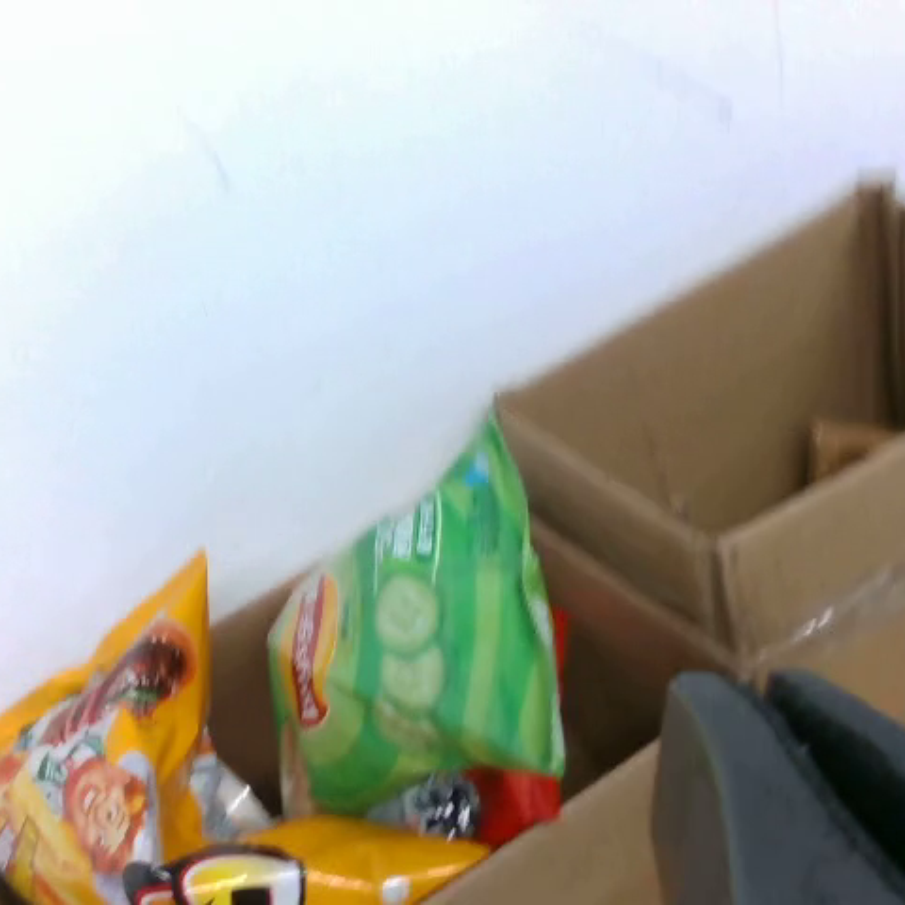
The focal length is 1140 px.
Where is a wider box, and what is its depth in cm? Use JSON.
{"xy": [657, 447], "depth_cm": 67.4}
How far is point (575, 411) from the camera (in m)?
0.637
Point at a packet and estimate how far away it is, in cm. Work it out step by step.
Location: (313, 858)
Opposite edges: (176, 860), (477, 860)
Span in the image = 477 - 176 = 301 px
True span ~ 11.3 cm
Depth = focal length * true span / span in the image = 1140 * 11.3 / 301 = 42.8 cm
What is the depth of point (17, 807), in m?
0.471
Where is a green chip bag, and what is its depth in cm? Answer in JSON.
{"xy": [413, 645], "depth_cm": 41.7}
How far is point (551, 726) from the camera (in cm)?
37.6
